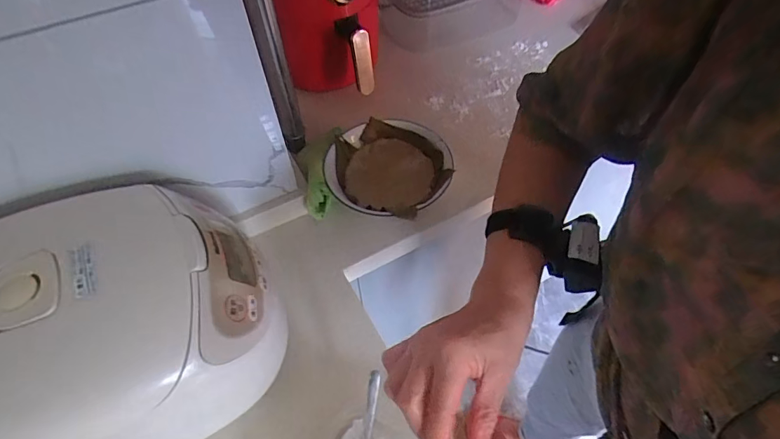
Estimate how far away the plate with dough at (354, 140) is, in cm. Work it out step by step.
Endpoints: (322, 165), (455, 165)
Real span ≈ 21.2 cm
Span in the image = 455 - 322 = 133 px
Focal length ≈ 440 px
Distance from the camera = focal length × real span / span in the image = 440 × 21.2 / 133 = 70.1 cm
